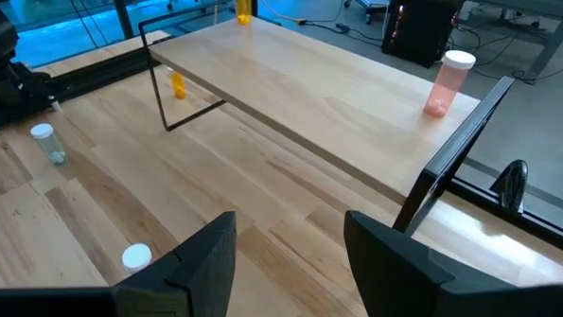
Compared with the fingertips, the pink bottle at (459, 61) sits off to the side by 168 millimetres to the right.
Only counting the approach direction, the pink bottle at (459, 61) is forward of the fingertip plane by 206 millimetres.
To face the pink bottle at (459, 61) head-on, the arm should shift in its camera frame up.
